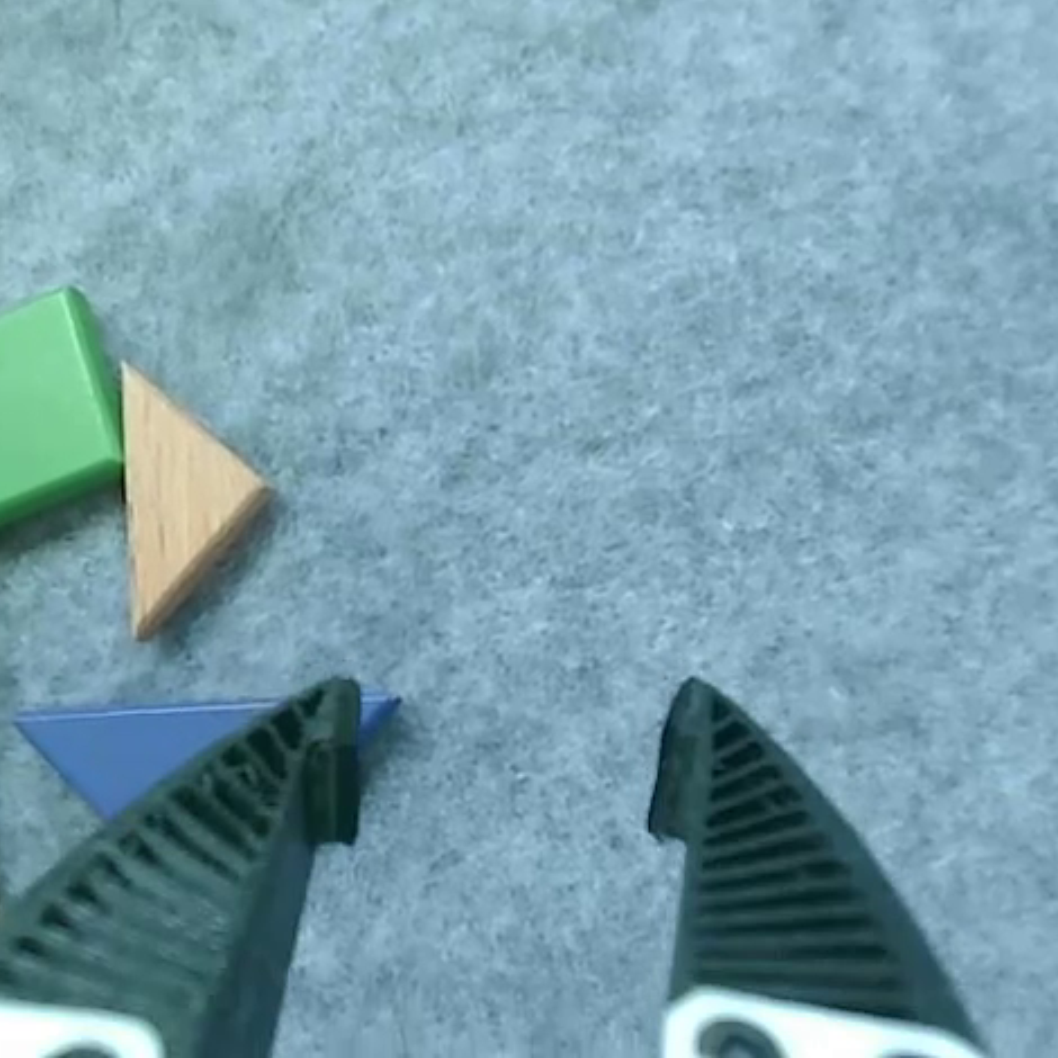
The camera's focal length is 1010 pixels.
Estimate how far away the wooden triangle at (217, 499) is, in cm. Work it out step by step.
Real size ≈ 2.5 cm
Edges: (127, 502), (271, 498)
Size in the image = √((271 - 127)² + (502 - 498)²) = 144 px
Distance from the camera = focal length · real size / size in the image = 1010 · 2.5 / 144 = 17.5 cm
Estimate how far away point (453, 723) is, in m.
0.169
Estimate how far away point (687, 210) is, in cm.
17.3
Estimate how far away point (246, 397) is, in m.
0.182
